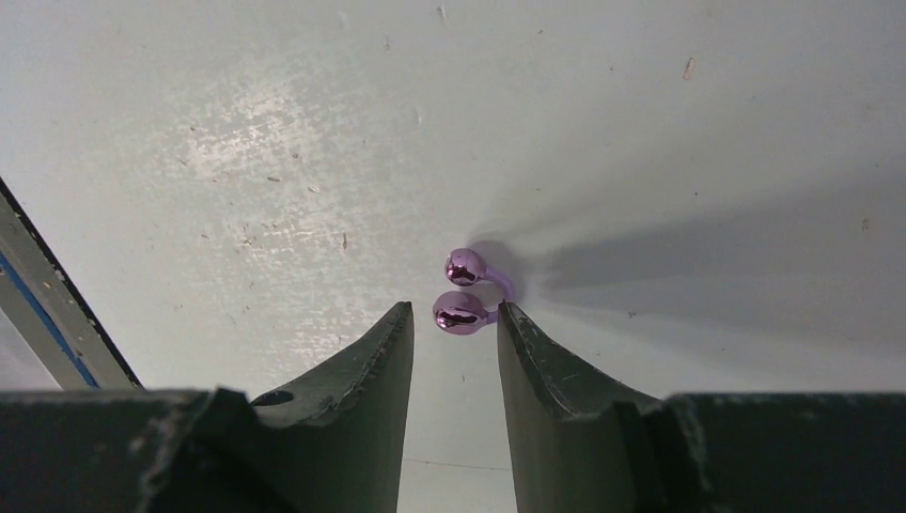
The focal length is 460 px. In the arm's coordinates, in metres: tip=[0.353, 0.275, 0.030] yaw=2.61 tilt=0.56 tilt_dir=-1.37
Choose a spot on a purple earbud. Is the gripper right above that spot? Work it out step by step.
Purple earbud: at (461, 314)
Spot straight below the gripper: (463, 300)
Gap right in the picture: about 0.000 m
Gap up in the picture: about -0.004 m
Picture right, in the arm's axes = (cos(yaw), sin(yaw)) = (cos(2.61), sin(2.61)) = (-0.862, 0.507)
Picture up, in the arm's axes = (-sin(yaw), cos(yaw)) = (-0.507, -0.862)
Move = gap right * picture right + gap up * picture up = 0.000 * (-0.862, 0.507) + (-0.004) * (-0.507, -0.862) = (0.002, 0.003) m
Target = tip + move = (0.353, 0.275) + (0.002, 0.003) = (0.355, 0.278) m
Length of the move = sqrt(0.002^2 + 0.003^2) = 0.004 m
Lined up (within 0.02 m)? 0.004 < 0.02, so yes
